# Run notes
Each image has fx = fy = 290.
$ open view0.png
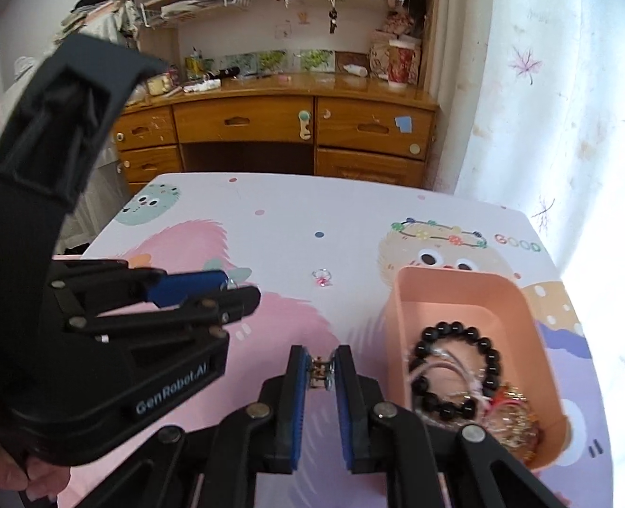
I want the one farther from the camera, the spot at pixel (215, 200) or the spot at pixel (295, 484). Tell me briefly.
Looks like the spot at pixel (215, 200).
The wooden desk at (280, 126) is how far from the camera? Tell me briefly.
The camera is 82.3 centimeters from the wooden desk at (280, 126).
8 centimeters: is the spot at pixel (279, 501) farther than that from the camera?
yes
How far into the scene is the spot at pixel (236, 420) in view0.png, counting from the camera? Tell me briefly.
Maybe 7.0 centimeters.
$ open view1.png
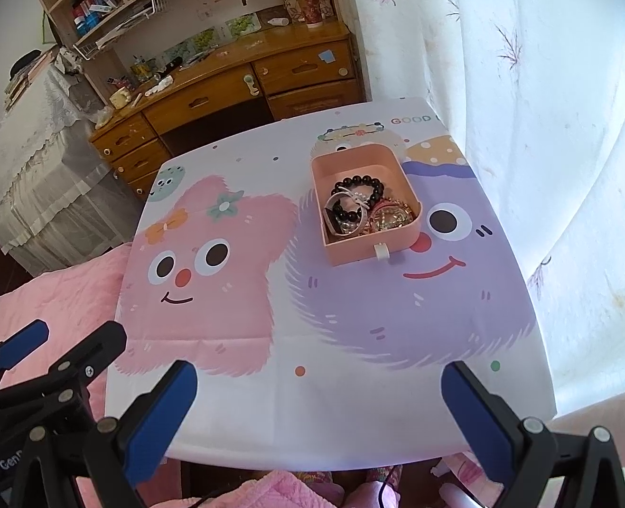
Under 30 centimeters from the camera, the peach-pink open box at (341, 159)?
no
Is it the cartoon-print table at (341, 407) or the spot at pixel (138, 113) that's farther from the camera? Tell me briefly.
The spot at pixel (138, 113) is further.
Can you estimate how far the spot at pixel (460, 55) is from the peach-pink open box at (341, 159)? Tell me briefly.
approx 28.6 centimeters
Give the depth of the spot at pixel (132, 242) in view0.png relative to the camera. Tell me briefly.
Depth: 33.9 centimeters.
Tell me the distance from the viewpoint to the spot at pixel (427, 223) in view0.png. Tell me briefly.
Roughly 36.4 centimeters from the viewpoint.
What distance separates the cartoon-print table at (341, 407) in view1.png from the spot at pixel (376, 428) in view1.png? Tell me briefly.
That's roughly 4.7 centimeters.
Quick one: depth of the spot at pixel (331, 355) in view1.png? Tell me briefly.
Somewhere near 32.7 centimeters.
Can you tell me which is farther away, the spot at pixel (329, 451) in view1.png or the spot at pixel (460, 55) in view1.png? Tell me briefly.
It would be the spot at pixel (460, 55) in view1.png.
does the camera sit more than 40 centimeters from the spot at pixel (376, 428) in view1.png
no
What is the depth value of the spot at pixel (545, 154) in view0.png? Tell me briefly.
I'd say 33.9 centimeters.
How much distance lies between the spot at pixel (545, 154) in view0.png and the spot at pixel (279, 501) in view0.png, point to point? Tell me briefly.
My estimate is 55.9 centimeters.
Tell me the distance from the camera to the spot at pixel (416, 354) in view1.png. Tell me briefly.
The depth is 30.2 centimeters.
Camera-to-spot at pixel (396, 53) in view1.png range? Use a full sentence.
The spot at pixel (396, 53) in view1.png sits about 53.7 centimeters away.
